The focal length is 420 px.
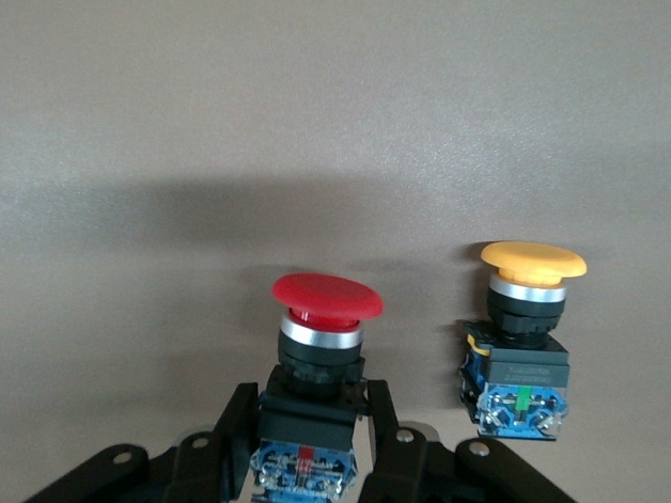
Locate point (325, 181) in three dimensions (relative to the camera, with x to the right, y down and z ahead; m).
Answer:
(-0.004, -0.030, 0.178)

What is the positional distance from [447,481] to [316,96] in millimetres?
146

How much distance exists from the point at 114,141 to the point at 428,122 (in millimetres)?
134

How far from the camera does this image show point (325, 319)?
140mm

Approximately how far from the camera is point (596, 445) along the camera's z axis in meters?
0.196

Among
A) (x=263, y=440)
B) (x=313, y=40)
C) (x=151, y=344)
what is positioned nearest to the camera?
(x=263, y=440)

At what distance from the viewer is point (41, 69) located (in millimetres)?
173

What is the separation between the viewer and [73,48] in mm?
171

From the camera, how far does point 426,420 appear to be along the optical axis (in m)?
0.196

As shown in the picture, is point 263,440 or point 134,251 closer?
point 263,440

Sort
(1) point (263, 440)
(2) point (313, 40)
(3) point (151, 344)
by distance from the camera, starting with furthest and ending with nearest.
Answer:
(3) point (151, 344)
(2) point (313, 40)
(1) point (263, 440)

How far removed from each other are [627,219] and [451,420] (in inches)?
4.75

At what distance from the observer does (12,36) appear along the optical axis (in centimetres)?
17.1

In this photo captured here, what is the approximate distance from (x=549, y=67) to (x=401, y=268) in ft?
0.340

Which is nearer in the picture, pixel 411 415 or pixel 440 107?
pixel 440 107

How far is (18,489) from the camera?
0.205m

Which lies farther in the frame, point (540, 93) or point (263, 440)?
point (540, 93)

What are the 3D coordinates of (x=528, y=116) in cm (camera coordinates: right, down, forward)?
(8.1, -5.7, 17.2)

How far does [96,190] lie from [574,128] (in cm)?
20.7

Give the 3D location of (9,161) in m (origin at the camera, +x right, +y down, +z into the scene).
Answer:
(-0.142, -0.039, 0.179)

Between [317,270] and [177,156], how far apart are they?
7.8 centimetres

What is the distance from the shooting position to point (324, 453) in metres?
0.141

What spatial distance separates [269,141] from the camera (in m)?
0.176
